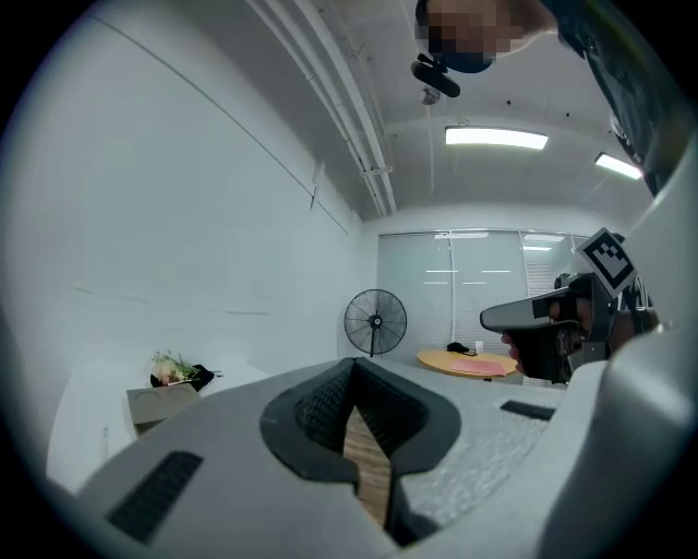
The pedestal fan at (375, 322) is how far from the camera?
197.5 centimetres
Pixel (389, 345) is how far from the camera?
201.1 centimetres
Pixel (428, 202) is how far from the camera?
243.2 centimetres
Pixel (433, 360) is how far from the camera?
135.9 centimetres
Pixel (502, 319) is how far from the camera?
14.1 centimetres
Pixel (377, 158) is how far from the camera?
157.3 centimetres
